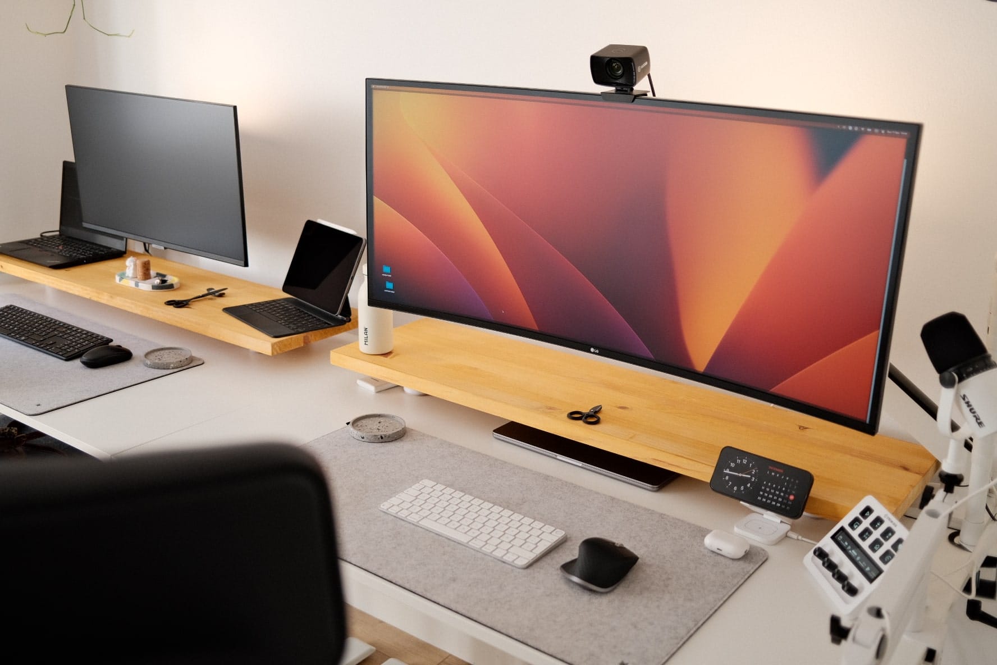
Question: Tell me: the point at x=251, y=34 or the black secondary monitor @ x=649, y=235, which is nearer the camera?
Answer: The black secondary monitor @ x=649, y=235.

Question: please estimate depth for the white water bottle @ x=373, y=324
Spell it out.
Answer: Two hundred fifty-three centimetres.

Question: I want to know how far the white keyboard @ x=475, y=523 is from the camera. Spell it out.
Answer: Two hundred nine centimetres.

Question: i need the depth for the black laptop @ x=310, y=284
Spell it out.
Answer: Two hundred eighty-five centimetres.

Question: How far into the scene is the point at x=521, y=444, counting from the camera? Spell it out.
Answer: Two hundred thirty-five centimetres.

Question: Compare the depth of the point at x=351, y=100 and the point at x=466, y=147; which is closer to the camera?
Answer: The point at x=466, y=147.

